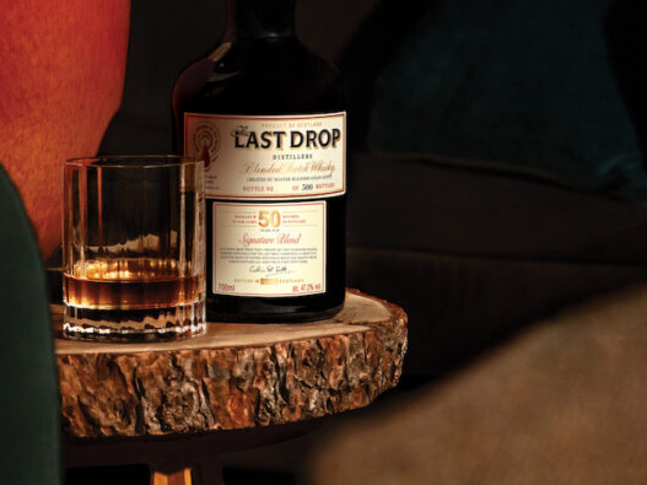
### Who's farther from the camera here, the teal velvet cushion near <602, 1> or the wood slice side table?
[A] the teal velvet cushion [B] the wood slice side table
A

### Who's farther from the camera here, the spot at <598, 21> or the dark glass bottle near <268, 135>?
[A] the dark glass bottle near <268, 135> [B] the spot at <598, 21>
B

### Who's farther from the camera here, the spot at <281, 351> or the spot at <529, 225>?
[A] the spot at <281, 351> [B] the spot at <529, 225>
B

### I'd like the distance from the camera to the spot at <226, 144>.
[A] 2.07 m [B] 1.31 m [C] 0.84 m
B

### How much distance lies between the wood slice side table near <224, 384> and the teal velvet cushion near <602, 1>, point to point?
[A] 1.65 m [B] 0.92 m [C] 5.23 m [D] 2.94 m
B

